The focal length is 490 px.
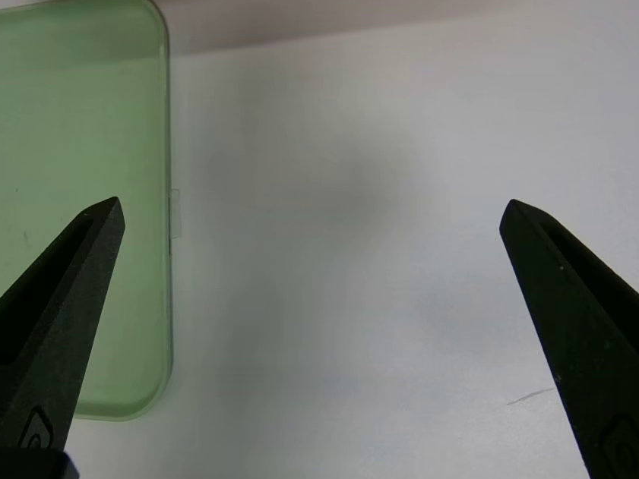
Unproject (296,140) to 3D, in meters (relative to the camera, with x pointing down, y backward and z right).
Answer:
(-0.059, -0.293, -0.014)

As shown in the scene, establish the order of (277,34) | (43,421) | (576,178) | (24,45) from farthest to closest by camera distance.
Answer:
(24,45) > (277,34) > (576,178) > (43,421)

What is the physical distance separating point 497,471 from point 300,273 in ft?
0.482

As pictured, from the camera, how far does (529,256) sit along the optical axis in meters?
0.111

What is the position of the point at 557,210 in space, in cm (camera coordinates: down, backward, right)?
(-1.5, -27.2, 12.4)

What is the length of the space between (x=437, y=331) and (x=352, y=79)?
0.151 meters

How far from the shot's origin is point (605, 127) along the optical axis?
0.271 meters

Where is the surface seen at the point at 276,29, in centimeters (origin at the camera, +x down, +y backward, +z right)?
(-12.8, -29.9, -2.7)

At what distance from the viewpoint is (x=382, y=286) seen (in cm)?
28.2

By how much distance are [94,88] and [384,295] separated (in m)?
0.228

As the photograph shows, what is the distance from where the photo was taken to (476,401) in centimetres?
27.1

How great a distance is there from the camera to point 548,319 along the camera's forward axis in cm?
10.4

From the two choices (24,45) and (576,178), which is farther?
(24,45)

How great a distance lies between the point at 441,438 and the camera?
0.273 meters

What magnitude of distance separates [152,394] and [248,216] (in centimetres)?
12.4

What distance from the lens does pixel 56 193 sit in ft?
1.018

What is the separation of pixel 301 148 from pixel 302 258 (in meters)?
0.065

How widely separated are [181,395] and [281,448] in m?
0.068

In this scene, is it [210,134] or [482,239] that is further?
[210,134]

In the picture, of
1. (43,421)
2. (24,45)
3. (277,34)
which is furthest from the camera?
(24,45)

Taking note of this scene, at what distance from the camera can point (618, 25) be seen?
27.3 centimetres

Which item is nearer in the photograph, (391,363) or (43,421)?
(43,421)

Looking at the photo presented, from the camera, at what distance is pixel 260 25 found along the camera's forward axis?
0.300 meters
